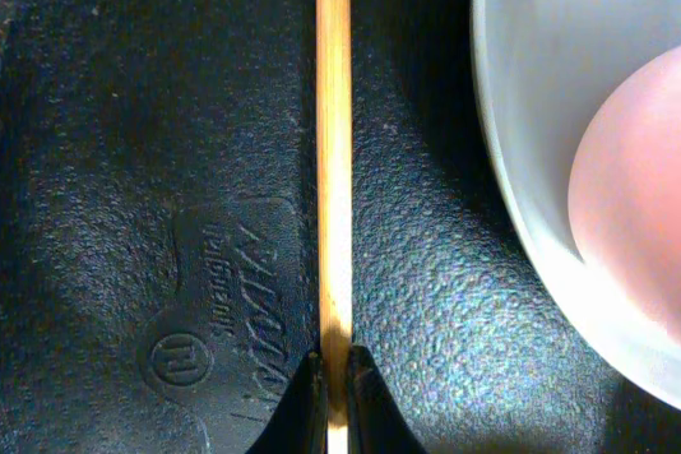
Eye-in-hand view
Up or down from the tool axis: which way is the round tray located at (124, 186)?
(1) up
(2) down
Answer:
1
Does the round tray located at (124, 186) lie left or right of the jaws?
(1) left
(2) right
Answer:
1
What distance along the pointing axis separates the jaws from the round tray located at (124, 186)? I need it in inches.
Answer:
0.5 in
